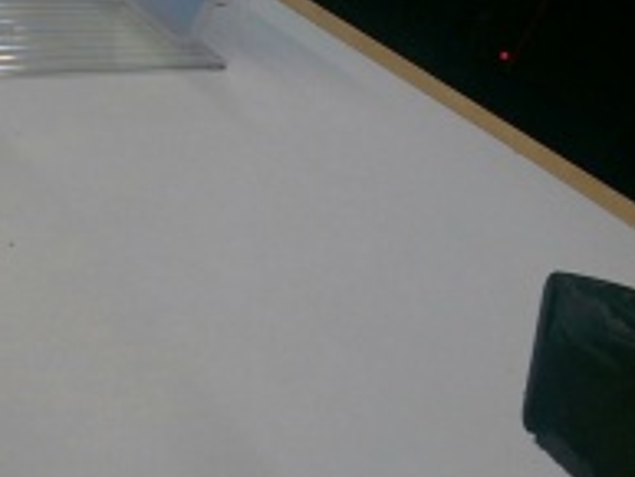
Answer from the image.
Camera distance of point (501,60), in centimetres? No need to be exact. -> Maybe 200 centimetres.
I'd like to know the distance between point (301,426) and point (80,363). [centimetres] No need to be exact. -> Straight line: 7 centimetres.
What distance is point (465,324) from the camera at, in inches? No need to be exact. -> 12 inches.
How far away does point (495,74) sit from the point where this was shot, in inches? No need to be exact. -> 79 inches.
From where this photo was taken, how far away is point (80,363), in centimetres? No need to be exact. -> Maybe 21 centimetres.
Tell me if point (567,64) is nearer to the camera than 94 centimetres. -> no
